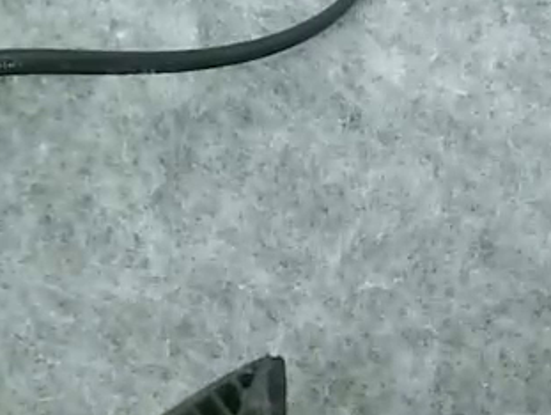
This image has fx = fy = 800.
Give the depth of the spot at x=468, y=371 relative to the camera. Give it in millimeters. 170
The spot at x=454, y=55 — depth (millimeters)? 201
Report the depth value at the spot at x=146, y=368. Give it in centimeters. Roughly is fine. 16
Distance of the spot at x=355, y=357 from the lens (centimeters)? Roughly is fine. 17
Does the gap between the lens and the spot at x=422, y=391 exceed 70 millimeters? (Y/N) Y
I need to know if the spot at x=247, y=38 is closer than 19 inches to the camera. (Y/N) Y
